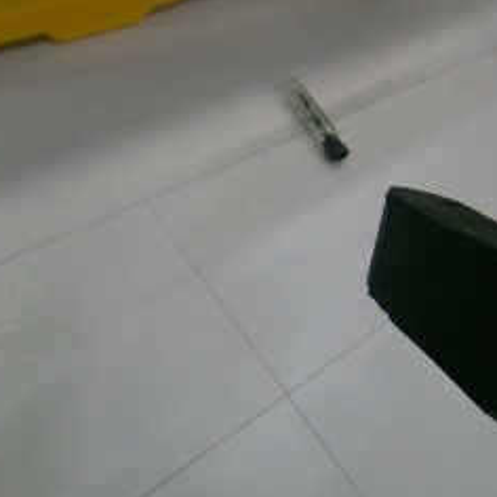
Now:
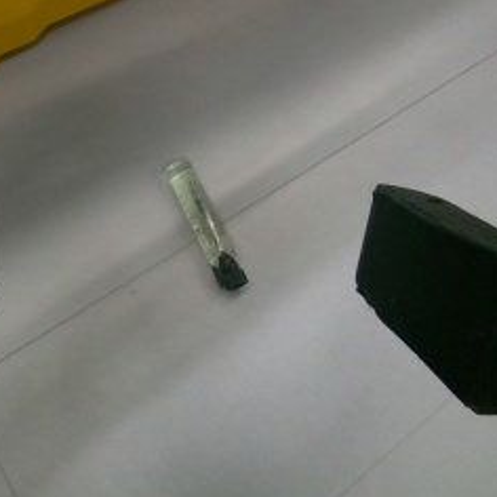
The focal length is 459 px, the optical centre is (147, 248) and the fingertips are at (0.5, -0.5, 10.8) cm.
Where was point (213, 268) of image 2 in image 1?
[322, 143]
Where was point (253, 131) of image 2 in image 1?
[338, 70]
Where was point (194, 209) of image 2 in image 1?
[303, 106]
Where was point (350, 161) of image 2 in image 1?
[406, 99]
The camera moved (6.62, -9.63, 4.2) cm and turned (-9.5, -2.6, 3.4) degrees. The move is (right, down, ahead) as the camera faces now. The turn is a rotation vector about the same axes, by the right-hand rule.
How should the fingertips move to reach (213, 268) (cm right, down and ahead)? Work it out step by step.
Match in image 1: (322, 143)
Lens distortion: small
Corrected for the turn = (322, 143) rotated by (9.5, 2.6, -3.4) degrees = (348, 44)
Parallax in y = 44 − 268 = -224 px
Pixels from centre = 44 − 248 = -204 px
Depth = (focal length × move down − pixels from centre × move ahead) / parallax = (459 × (-9.63) − (-204) × 4.2) / (-224) = (-4420.17 − (-856.8)) / (-224) = -3563.37 / (-224) = 15.9 cm
Right of the camera = (x − centre x) × depth / focal length = (213 − 147) × 15.9 / 459 = 2.3 cm
Down from the camera = (y − centre y) × depth / focal length = (268 − 248) × 15.9 / 459 = 0.7 cm
From the fingertips = (right, down, depth) − fingertips = (2.3, 0.7, 15.9) − (0.5, -0.5, 10.8) = (1.8, 1.2, 5.1) cm
Between the fingers? no
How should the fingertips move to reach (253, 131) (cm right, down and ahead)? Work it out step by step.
Match in image 1: (338, 70)
Lens distortion: small
Corrected for the turn = (338, 70) rotated by (9.5, 2.6, -3.4) degrees = (366, -43)
Parallax in y = -43 − 131 = -174 px
Pixels from centre = -43 − 248 = -291 px
Depth = (focal length × move down − pixels from centre × move ahead) / parallax = (459 × (-9.63) − (-291) × 4.2) / (-174) = (-4420.17 − (-1222.2)) / (-174) = -3197.97 / (-174) = 18.4 cm
Right of the camera = (x − centre x) × depth / focal length = (253 − 147) × 18.4 / 459 = 4.2 cm
Down from the camera = (y − centre y) × depth / focal length = (131 − 248) × 18.4 / 459 = -4.7 cm
From the fingertips = (right, down, depth) − fingertips = (4.2, -4.7, 18.4) − (0.5, -0.5, 10.8) = (3.7, -4.2, 7.6) cm
Between the fingers? no
